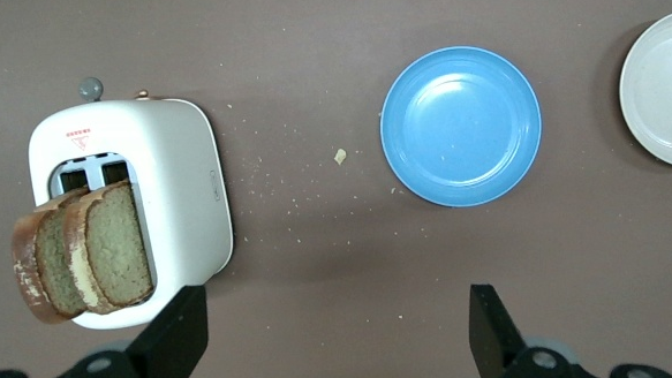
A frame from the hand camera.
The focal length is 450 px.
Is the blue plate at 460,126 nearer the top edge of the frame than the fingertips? yes
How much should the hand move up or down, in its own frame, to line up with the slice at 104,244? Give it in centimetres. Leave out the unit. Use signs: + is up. -6.0
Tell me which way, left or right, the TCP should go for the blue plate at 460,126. right
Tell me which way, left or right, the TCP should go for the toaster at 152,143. left
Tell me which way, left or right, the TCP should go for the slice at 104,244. left
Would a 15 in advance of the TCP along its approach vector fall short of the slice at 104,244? no
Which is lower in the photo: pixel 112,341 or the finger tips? pixel 112,341
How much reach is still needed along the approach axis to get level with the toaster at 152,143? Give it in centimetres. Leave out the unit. 27.0
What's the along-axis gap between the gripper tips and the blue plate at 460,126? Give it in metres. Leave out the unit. 0.408
